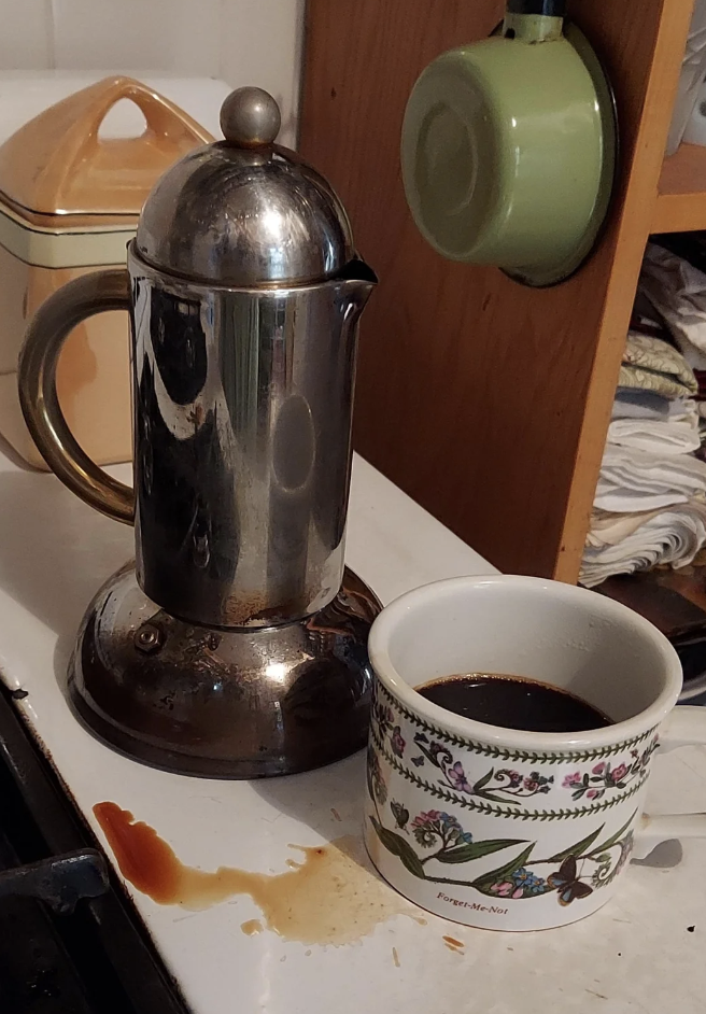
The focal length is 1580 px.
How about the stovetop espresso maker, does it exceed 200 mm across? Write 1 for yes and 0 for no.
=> 0
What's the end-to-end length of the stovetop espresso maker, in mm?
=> 220 mm
